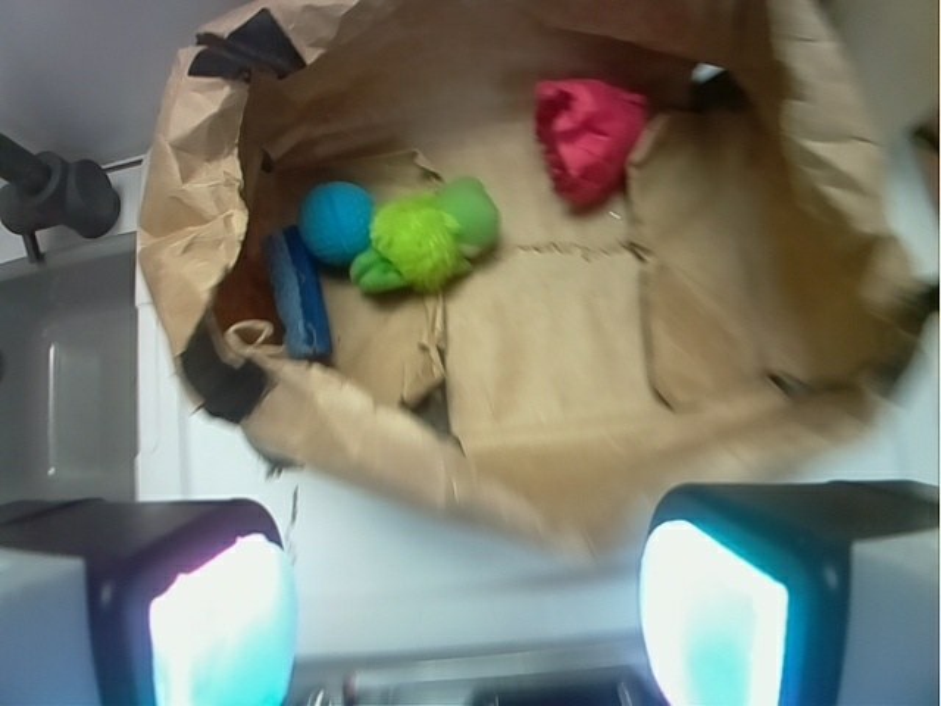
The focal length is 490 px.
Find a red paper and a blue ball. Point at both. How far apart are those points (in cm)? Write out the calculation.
Red paper: pixel (588, 136), depth ≈ 21.6 cm
Blue ball: pixel (335, 221), depth ≈ 22.6 cm
Gap across the image ≈ 12.2 cm
Depth gap = 22.6 − 21.6 = 1.0 cm
Distance = √(gap across the image² + depth gap²) = √(12.2² + 1.0²) = 12.2 cm
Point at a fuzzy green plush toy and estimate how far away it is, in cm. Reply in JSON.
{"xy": [428, 237], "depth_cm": 22.2}
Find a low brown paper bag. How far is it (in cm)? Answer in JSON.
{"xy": [384, 443], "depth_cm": 12.1}
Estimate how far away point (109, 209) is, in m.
0.287
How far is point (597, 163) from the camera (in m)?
0.220
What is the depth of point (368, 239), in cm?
23.2
